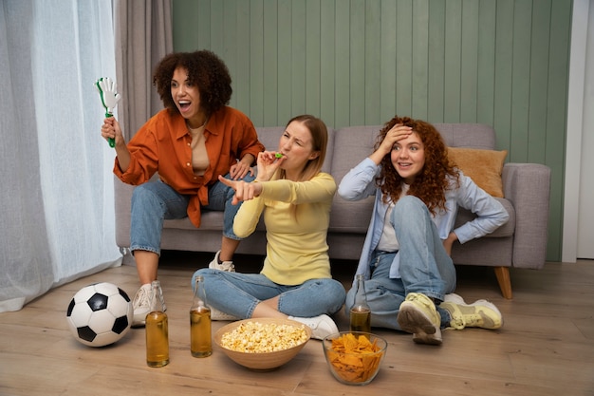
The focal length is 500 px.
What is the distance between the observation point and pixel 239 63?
3494mm

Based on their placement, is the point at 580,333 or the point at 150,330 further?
the point at 580,333

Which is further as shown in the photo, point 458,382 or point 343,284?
point 343,284

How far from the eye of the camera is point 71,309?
155cm

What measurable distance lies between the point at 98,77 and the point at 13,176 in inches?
35.6

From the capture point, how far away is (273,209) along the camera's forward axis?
1828 millimetres

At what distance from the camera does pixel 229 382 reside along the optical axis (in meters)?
1.35

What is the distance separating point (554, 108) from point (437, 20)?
0.90m

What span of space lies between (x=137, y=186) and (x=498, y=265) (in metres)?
1.63

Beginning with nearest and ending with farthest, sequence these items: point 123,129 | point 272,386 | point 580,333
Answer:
1. point 272,386
2. point 580,333
3. point 123,129

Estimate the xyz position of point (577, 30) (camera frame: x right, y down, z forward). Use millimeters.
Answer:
(1669, -994, 2980)

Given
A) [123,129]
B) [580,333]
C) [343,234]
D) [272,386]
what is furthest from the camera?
[123,129]

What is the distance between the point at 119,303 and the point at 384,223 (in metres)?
1.00

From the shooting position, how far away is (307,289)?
169 cm

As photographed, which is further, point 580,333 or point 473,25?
point 473,25

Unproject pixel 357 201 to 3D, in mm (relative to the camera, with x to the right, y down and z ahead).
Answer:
(279, 18, 2318)

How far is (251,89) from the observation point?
11.5 feet

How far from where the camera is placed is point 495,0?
307 cm

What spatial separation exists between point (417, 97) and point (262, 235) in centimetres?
149

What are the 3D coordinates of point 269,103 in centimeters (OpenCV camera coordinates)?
(-19, -65, 347)

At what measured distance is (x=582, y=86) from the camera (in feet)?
9.81

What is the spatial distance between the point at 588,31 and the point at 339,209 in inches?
79.6

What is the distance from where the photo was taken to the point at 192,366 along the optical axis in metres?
1.46
